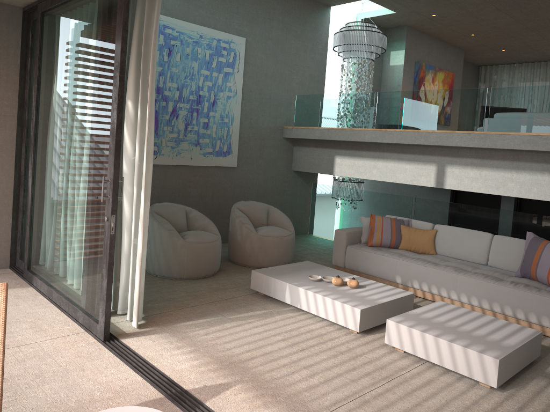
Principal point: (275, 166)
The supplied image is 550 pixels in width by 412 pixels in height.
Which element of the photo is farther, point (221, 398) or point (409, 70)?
point (409, 70)

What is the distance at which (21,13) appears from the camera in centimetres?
533

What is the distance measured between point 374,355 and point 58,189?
10.4 ft

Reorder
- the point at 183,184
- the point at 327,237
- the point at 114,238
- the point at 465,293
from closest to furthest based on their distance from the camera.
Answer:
the point at 114,238
the point at 465,293
the point at 183,184
the point at 327,237

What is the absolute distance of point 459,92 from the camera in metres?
6.24

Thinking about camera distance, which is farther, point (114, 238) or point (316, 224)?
point (316, 224)

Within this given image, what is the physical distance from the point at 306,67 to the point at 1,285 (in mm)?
6913

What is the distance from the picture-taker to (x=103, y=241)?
3731 millimetres

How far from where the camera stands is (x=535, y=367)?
3.76 m

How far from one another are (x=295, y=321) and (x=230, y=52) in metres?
4.45

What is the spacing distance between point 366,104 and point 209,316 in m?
4.27

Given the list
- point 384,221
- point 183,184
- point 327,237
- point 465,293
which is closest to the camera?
point 465,293

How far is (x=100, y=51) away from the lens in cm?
386

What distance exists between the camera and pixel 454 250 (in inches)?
229

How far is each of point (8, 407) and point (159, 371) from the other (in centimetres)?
91

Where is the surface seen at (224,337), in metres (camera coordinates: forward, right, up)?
(3.91, -0.42, -1.41)

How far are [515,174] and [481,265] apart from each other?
1.21 meters

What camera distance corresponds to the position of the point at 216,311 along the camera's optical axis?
14.7ft

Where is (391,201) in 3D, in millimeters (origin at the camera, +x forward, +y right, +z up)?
(7615, 1874, -566)

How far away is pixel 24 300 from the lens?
14.6ft

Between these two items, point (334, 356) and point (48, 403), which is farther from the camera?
point (334, 356)

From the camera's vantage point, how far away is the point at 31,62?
5338 mm

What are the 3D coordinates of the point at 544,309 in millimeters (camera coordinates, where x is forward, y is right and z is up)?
(4430, 2514, -1337)
